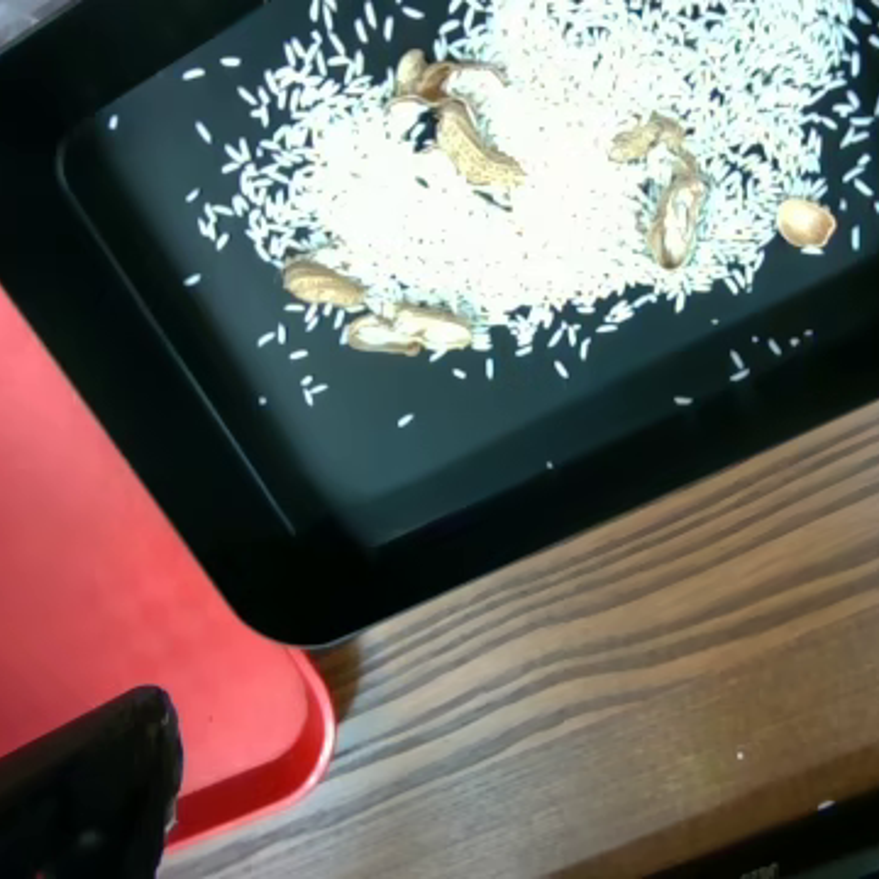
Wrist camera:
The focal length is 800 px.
- Give the along-axis distance from the fingertip plane to the black tray at pixel 809,367. Report lengths in centimetres.
- 16.9 centimetres
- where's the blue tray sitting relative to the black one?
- The tray next to the black one is red, not blue, and it's at the lower left.
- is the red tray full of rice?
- No, the visible part of the red tray has no rice in it.
- How far laterally do the gripper fingers have to travel to be aligned with the black tray at pixel 809,367 in centimetres?
- 8.0 centimetres right
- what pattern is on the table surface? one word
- Woodgrain
